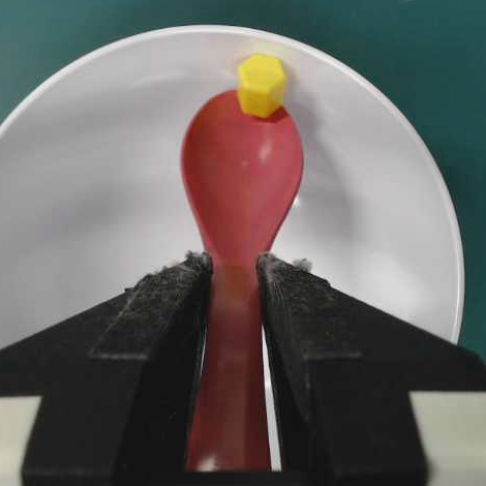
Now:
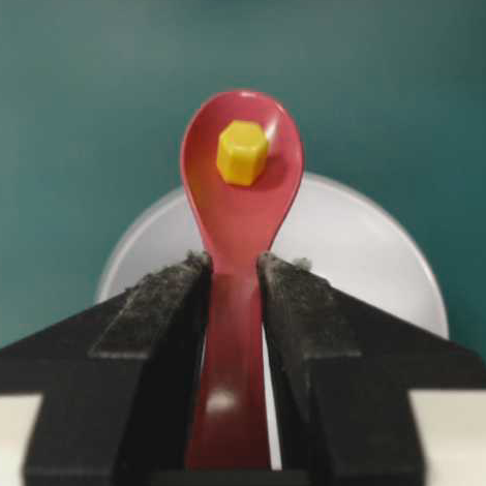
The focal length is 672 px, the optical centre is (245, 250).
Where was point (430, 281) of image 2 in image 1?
[443, 203]
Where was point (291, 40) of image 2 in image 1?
out of view
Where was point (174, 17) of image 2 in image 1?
out of view
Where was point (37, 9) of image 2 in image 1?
out of view
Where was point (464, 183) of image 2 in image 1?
out of view
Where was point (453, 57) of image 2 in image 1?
out of view
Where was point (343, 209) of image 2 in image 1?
[315, 76]
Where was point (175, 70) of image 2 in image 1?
out of view
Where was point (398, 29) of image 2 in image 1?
out of view
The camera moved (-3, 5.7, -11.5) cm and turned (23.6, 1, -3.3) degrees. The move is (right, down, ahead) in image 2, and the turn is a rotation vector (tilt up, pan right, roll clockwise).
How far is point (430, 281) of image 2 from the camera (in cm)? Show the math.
In image 1: (443, 203)
Lens distortion: small
With the camera's turn undone = (443, 203) rotated by (-23.6, -1, 3.3) degrees = (436, 501)
Disparity in y = 501 - 281 = 220 px
Pixels from centre = 501 - 250 = 251 px
Depth = (focal length * move down - pixels from centre * move ahead) / disparity = (672 * 5.7 - 251 * (-11.5)) / 220 = (3830.4 - (-2886.5)) / 220 = 6716.9 / 220 = 30.5 cm
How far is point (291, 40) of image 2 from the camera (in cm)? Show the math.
In image 1: out of view, so can't triangulate
Depth: about 47.2 cm
